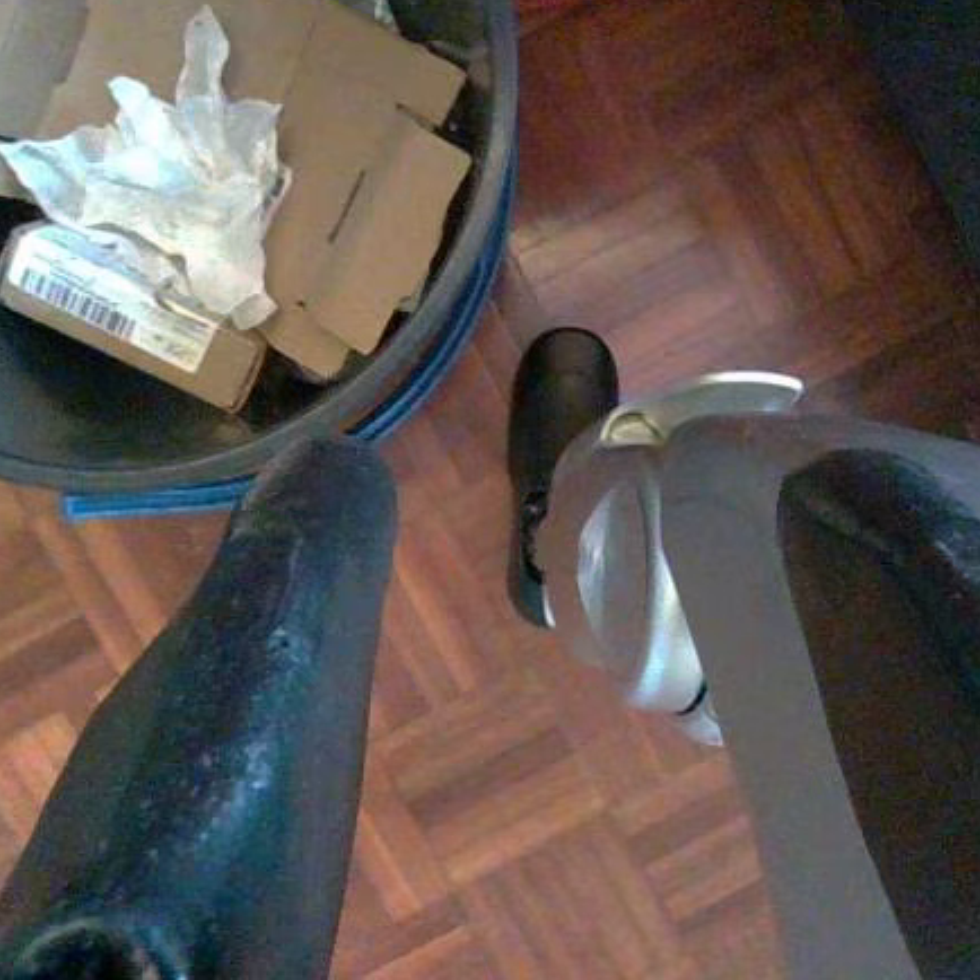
Input: Could you tell me whether the small labelled box would fit into a gap 1 inch wide?
Output: no
Input: Say the depth of the crumpled white tissue. [inches]
Output: 17.4 inches
Input: How far does the small labelled box sit from the crumpled white tissue in inches?
Output: 3.1 inches
Input: Give me a length estimate for the small labelled box. [inches]
Output: 5.1 inches
Input: The small labelled box or the black bin: which one is nearer the camera?
Output: the black bin
